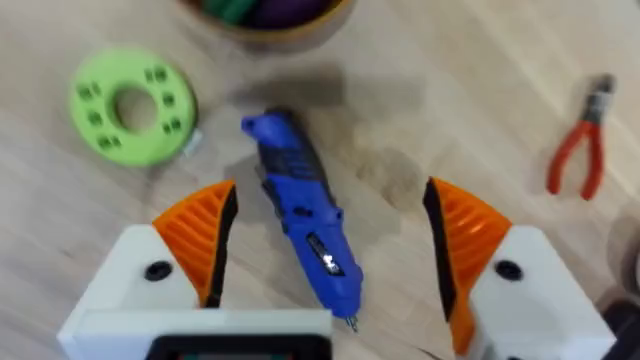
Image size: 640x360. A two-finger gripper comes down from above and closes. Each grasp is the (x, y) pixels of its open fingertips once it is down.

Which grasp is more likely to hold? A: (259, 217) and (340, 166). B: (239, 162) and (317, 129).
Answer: A

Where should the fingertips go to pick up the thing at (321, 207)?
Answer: [[277, 241], [352, 205]]

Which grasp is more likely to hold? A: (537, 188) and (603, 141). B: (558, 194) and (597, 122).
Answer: A

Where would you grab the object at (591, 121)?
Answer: [[545, 155], [604, 158]]

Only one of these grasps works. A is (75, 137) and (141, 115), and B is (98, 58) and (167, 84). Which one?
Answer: A

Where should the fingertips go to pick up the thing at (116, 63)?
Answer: [[119, 37], [138, 103]]

